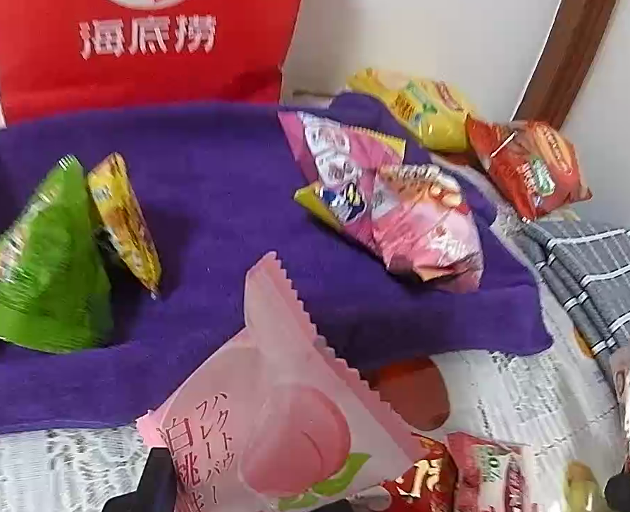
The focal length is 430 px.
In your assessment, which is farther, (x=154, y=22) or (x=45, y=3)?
(x=154, y=22)

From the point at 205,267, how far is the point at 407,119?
26.2cm

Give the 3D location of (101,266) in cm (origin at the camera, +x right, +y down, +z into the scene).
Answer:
(-9.5, 0.2, 17.7)

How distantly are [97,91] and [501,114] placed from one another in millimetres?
601

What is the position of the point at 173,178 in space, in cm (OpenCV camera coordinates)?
(-9.3, -5.5, 28.2)

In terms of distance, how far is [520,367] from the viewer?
256 millimetres

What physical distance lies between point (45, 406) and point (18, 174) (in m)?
0.18

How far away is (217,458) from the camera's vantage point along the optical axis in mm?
90

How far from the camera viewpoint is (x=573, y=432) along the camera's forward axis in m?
0.24

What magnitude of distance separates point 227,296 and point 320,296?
5.2cm

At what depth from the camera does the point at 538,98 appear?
0.60 meters

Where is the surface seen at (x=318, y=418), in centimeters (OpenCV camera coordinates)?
(0.1, 2.8, 7.1)

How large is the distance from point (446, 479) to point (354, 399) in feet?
0.44

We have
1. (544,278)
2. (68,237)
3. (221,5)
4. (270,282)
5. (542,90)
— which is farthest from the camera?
(542,90)

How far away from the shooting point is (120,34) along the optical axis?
256 millimetres

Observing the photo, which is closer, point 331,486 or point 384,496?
point 331,486

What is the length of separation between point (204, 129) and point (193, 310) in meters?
0.16

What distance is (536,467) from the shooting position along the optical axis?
0.684ft

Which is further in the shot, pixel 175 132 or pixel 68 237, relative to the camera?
pixel 175 132

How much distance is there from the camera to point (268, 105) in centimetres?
33.3

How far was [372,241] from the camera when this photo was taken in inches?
10.24

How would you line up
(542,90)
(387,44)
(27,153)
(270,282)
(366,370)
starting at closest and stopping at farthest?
(270,282) < (366,370) < (27,153) < (387,44) < (542,90)

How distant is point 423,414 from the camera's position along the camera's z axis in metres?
0.21
